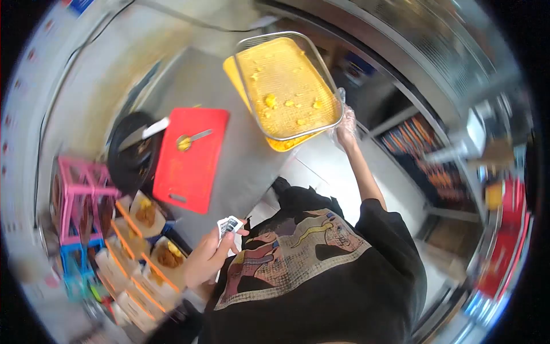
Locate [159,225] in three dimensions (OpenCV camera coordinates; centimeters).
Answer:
(-39.6, 18.8, 53.5)

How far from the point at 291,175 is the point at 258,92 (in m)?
0.911

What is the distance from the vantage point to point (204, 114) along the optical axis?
55.9cm

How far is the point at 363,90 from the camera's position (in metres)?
1.089

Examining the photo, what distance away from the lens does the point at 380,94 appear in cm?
102.9

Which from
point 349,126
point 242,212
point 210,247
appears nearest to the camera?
point 210,247

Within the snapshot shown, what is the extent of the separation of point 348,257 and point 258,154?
41.0cm

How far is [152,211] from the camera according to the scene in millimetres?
534

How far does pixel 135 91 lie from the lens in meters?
0.525

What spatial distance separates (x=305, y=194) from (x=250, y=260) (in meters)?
0.548

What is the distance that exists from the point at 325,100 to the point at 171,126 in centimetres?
52.3

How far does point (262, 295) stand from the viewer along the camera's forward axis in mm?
200

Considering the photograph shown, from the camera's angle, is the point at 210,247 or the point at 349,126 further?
the point at 349,126

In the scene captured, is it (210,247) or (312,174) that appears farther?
(312,174)

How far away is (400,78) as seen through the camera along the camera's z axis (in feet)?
1.705

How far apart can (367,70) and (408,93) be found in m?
0.567

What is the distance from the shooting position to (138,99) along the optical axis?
0.560m

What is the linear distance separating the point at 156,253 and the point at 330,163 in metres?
1.393

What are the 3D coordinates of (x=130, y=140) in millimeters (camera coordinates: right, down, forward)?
(-534, -129, 520)

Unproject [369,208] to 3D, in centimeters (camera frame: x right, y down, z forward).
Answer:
(22.1, 7.6, 33.8)

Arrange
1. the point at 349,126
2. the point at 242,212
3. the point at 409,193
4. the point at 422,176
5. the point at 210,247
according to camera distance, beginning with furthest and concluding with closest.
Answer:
the point at 409,193
the point at 422,176
the point at 242,212
the point at 349,126
the point at 210,247

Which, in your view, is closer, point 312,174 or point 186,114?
point 186,114

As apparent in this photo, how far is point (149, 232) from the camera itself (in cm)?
52.2
